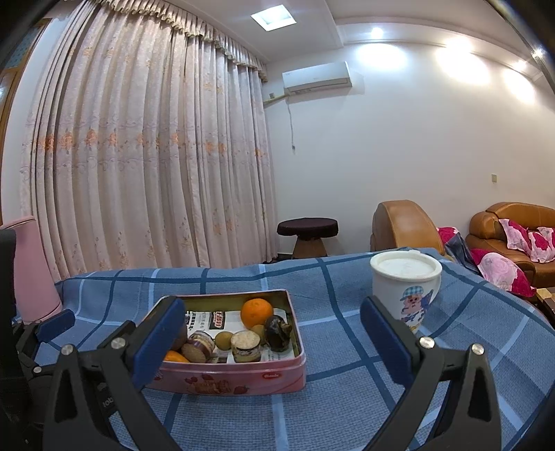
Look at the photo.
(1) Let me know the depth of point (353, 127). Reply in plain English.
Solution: Depth: 2.06 m.
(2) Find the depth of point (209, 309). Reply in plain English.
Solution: 0.31 m.
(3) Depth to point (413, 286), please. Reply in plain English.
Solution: It's 0.19 m away.
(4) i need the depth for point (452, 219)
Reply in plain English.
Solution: Close to 1.81 m.
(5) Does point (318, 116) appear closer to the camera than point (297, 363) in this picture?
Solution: No.
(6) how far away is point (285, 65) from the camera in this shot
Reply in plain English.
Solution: Approximately 2.11 m.
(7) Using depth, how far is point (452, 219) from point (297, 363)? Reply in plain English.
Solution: That's roughly 2.68 m.
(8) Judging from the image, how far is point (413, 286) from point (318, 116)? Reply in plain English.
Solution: Just about 2.52 m.
